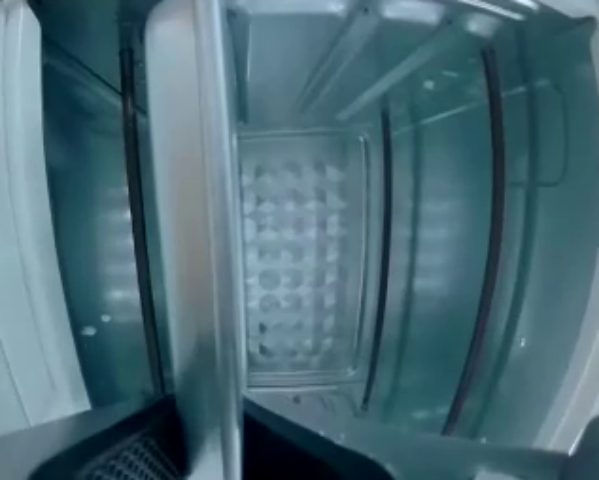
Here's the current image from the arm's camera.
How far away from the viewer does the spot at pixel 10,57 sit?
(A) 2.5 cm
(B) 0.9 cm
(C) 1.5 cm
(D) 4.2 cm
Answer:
D
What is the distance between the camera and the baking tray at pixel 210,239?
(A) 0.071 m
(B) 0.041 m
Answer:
A
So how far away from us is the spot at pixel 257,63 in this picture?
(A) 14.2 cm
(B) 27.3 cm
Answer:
A
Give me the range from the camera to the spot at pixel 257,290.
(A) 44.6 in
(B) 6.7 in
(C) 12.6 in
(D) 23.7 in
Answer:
C
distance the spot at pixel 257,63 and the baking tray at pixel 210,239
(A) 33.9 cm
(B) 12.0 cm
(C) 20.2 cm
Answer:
B
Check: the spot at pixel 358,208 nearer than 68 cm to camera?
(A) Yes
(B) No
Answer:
A
